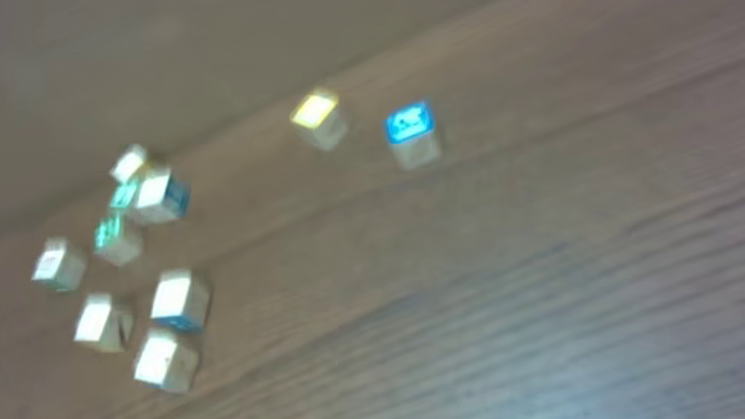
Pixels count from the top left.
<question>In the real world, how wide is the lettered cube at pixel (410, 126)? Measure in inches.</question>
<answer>Approximately 1.3 in.</answer>
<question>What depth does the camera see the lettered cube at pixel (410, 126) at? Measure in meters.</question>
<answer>Approximately 0.356 m.</answer>
